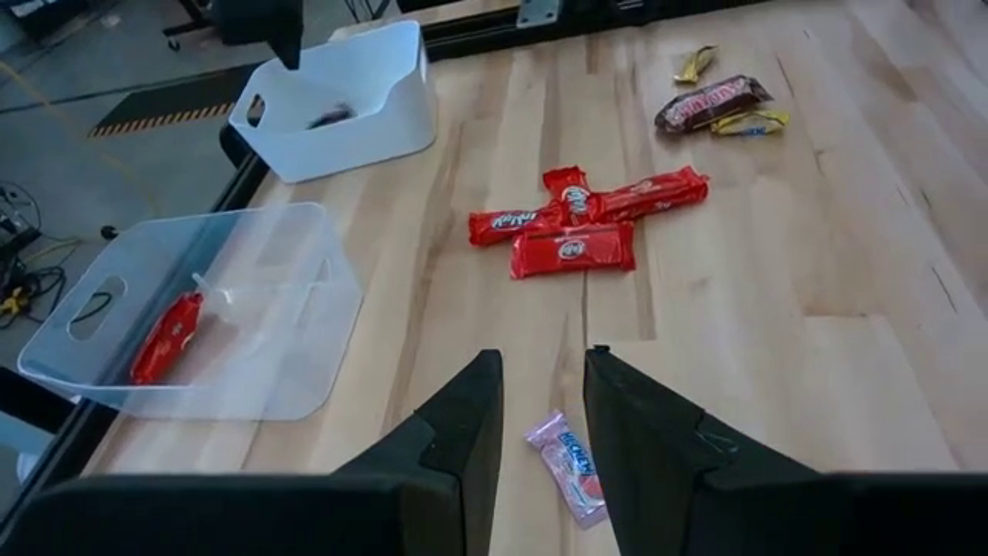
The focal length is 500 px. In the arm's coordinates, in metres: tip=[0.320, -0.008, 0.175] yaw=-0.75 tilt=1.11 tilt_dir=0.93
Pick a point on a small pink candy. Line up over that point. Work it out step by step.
Small pink candy: pixel (570, 467)
Going straight down, the gripper lands: below the picture
Gap right in the picture ≈ -0.010 m
Gap up in the picture ≈ 0.051 m
Picture right, in the arm's axes = (cos(yaw), sin(yaw)) = (cos(-0.75), sin(-0.75)) = (0.732, -0.682)
Picture up, in the arm's axes = (-sin(yaw), cos(yaw)) = (0.682, 0.732)
Move = gap right × picture right + gap up × picture up = -0.010 × (0.732, -0.682) + 0.051 × (0.682, 0.732) = (0.027, 0.044) m
Goal = tip + move = (0.320, -0.008) + (0.027, 0.044) = (0.347, 0.036) m
Length of the move = √(0.027² + 0.044²) = 0.052 m
Lined up before moving (within 0.02 m)? 0.052 ≥ 0.02, so no
